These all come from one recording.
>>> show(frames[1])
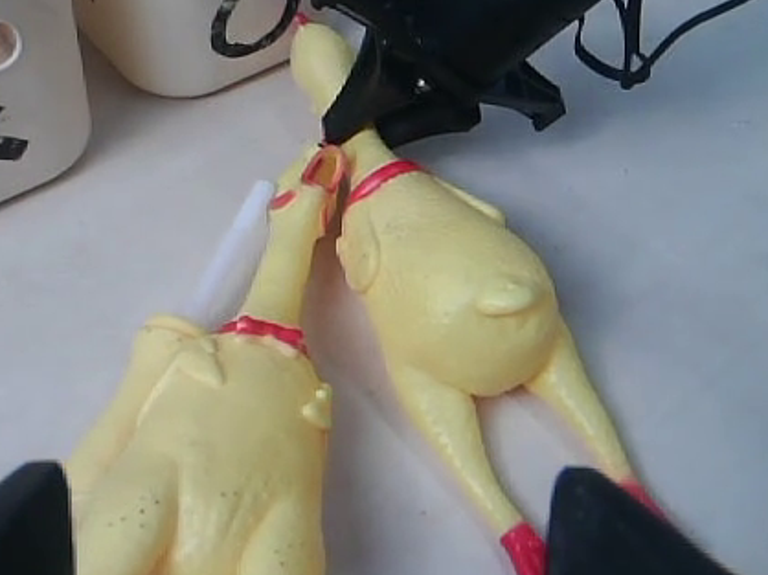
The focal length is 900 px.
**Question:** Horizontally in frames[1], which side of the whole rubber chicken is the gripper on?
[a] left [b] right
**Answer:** b

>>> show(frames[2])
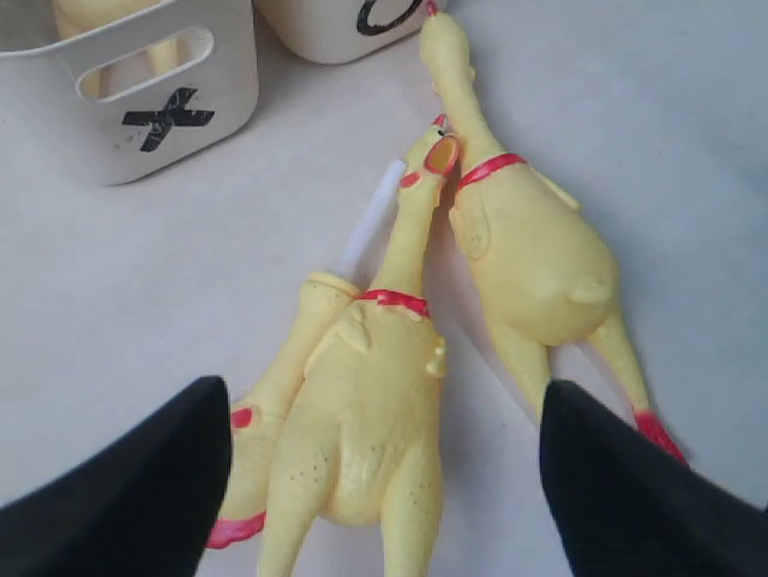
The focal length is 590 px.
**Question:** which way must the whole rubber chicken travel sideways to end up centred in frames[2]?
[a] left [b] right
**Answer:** a

